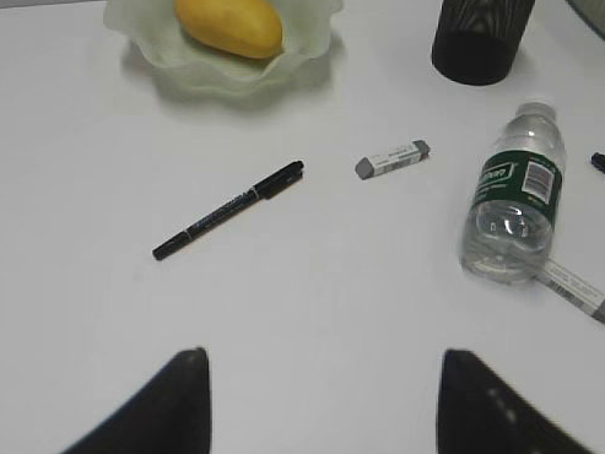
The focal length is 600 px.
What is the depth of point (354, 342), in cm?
40.4
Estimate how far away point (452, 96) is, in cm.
57.1
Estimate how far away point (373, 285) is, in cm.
43.4
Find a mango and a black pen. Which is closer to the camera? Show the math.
Mango: pixel (226, 16), depth ≈ 55.2 cm
Black pen: pixel (289, 173), depth ≈ 48.8 cm
Compare the depths: 48.8 < 55.2
Answer: black pen
